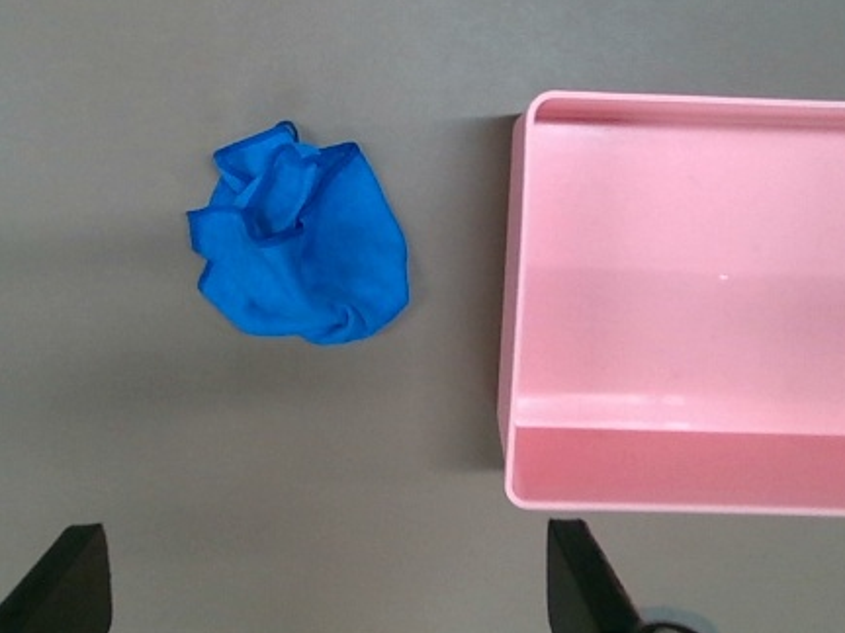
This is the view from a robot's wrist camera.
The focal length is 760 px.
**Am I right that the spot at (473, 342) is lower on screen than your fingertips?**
No.

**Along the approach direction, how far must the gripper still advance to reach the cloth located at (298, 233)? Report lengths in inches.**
Still 13.4 in.

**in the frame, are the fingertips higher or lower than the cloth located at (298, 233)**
In the frame, the fingertips appear lower than the cloth located at (298, 233).

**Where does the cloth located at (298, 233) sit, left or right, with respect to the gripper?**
Left, no doubt.

